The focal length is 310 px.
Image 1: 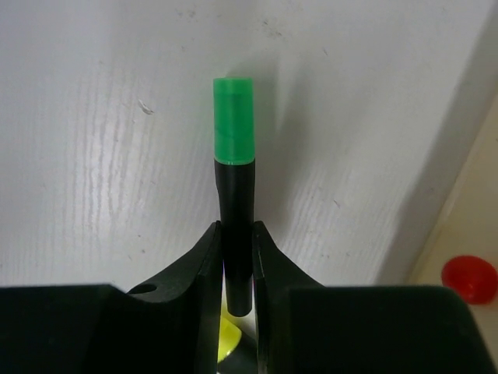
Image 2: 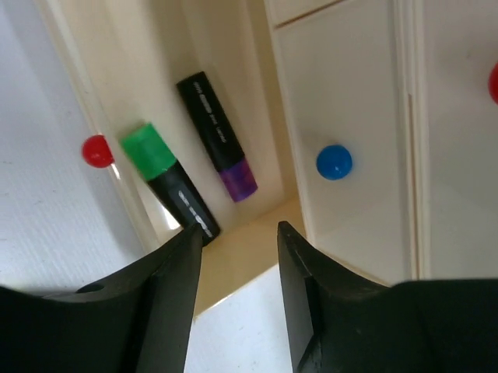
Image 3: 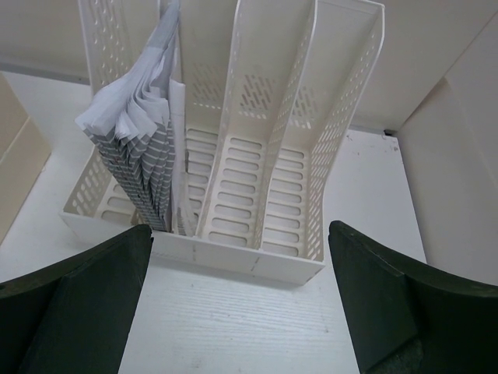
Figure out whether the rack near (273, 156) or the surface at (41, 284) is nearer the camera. The surface at (41, 284) is closer.
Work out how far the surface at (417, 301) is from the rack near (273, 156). ~16 in
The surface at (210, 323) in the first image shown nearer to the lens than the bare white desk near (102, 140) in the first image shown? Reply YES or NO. YES.
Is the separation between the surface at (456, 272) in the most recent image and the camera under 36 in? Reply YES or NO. YES.
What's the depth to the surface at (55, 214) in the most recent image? 17 in, roughly.
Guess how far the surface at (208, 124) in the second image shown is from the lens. 9 in from the camera.
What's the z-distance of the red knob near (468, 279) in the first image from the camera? Its depth is about 5 in.
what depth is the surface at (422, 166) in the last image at It's roughly 22 in from the lens.
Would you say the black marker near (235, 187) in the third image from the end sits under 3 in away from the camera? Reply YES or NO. NO.
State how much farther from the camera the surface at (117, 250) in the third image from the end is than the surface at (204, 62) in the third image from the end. 1 in behind.
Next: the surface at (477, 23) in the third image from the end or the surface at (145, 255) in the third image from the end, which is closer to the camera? The surface at (477, 23) in the third image from the end is closer.
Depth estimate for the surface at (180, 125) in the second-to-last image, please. Close to 9 in.
